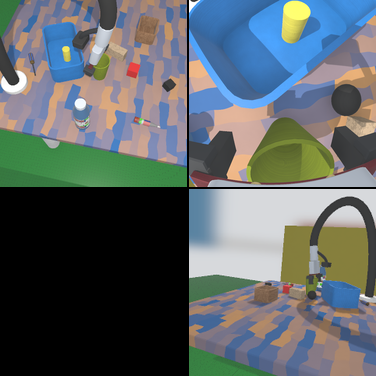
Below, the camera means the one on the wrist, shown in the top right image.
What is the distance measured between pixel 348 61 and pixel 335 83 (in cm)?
4.4

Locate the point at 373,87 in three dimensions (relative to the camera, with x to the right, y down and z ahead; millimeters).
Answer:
(166, -10, 160)

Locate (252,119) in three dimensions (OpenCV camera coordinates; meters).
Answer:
(-0.043, 0.037, 0.154)

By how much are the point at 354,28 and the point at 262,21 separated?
128 mm

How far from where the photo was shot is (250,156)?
15.6 centimetres

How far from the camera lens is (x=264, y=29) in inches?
5.73

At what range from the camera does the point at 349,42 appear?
0.155 meters

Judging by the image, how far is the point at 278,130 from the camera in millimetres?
91

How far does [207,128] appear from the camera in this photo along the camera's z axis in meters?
0.151

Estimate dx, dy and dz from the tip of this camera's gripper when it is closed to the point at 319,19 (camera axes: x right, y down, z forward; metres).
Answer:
(0.058, -0.157, 0.059)

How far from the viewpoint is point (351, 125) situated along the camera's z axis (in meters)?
0.143

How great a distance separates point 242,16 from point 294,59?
0.098 metres

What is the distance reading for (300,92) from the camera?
6.09 inches

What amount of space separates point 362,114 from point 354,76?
6.7 cm

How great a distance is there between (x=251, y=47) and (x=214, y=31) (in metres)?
0.057

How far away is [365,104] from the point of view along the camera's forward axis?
0.527ft

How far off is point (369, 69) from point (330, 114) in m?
0.112

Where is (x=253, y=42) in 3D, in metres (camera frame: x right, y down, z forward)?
(-0.041, -0.072, 0.146)

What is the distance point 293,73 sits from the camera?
15.0 centimetres
